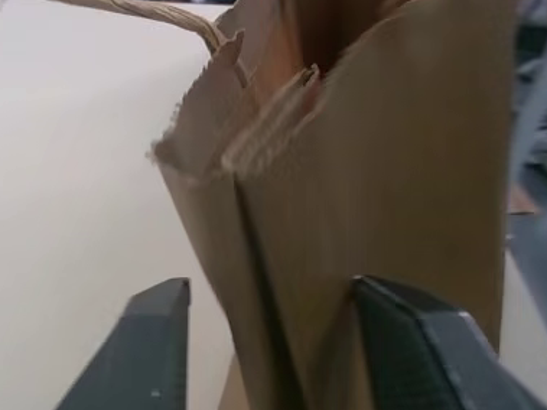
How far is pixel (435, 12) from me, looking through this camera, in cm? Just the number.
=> 10.5
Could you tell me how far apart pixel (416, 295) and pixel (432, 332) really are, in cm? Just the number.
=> 1.1
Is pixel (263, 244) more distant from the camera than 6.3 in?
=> No
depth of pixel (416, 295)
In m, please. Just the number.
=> 0.084
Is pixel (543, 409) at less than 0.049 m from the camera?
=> No
